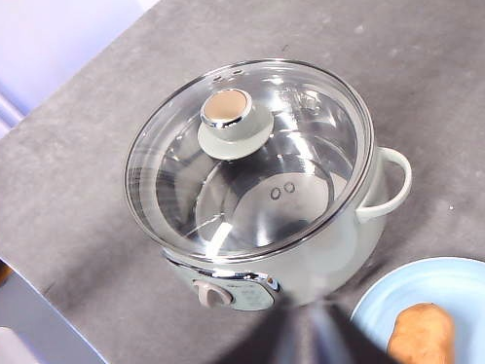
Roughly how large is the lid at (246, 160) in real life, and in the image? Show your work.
Actual size ≈ 23.9 cm
Edges: (135, 216), (362, 103)
Size in pixels = √((362 - 135)² + (216 - 103)²) = 254 px
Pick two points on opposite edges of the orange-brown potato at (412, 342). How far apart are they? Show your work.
Actual size ≈ 5.3 cm
Edges: (389, 342), (453, 344)
Size in pixels = √((453 - 389)² + (344 - 342)²) = 64 px
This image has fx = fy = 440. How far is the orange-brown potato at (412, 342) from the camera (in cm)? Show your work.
Depth = focal length · actual size / size in pixels = 440 · 5.3 / 64 = 36.4 cm
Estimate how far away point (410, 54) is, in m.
0.631
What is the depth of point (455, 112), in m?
0.559
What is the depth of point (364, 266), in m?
0.478
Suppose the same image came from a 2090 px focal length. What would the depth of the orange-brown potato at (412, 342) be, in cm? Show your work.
Depth = focal length · actual size / size in pixels = 2090 · 5.3 / 64 = 173.1 cm
